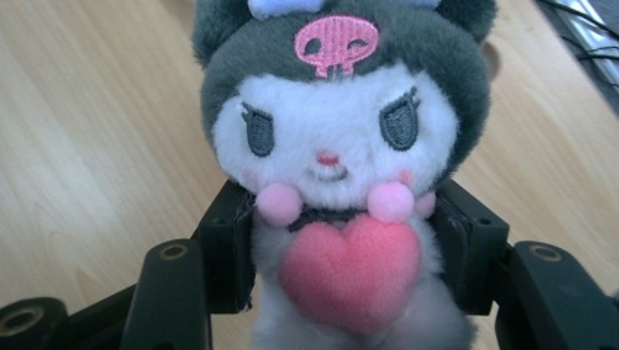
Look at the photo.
Query: What depth does the camera see the small plush toy at pixel (336, 146) at? In mm, please.
Result: about 70 mm
Query: Find the distance between point (117, 61) and the camera. In mm, please.
Result: about 295 mm
Query: nearer the camera? point (409, 152) or point (513, 124)
Result: point (409, 152)
Query: what depth is point (72, 111) at
In mm, please.
Result: about 290 mm
